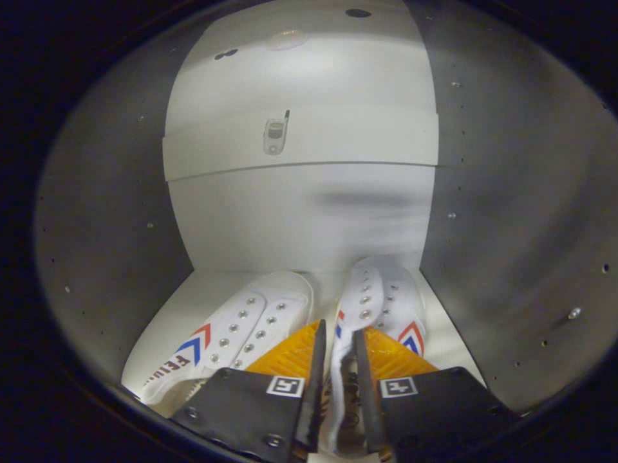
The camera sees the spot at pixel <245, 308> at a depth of 7 inches.
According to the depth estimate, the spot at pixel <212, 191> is 10 inches from the camera.
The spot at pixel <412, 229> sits 9 inches from the camera.
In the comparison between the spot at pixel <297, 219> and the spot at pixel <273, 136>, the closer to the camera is the spot at pixel <273, 136>.
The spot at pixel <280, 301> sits 7 inches from the camera.
